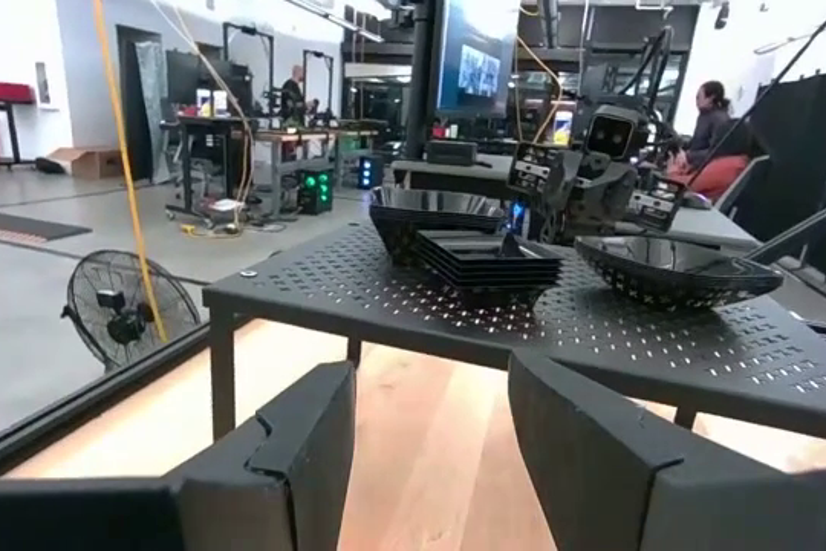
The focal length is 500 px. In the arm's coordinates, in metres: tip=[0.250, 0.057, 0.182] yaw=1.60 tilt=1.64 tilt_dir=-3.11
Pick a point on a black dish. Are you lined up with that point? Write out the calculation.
Black dish: at (672, 274)
Where the gripper would land if lowered straight down: (409, 533)
Error right in the picture ≈ 0.153 m
Error up in the picture ≈ 0.165 m
Picture right, in the arm's axes = (cos(yaw), sin(yaw)) = (cos(1.60), sin(1.60)) = (-0.029, 1.000)
Picture up, in the arm's axes = (-sin(yaw), cos(yaw)) = (-1.000, -0.029)
Move = error right * picture right + error up * picture up = 0.153 * (-0.029, 1.000) + 0.165 * (-1.000, -0.029) = (-0.169, 0.148) m
Goal = tip + move = (0.250, 0.057) + (-0.169, 0.148) = (0.081, 0.205) m
Length of the move = sqrt((-0.169)^2 + 0.148^2) = 0.225 m
Lined up (within 0.02 m)? 0.225 >= 0.02, so no
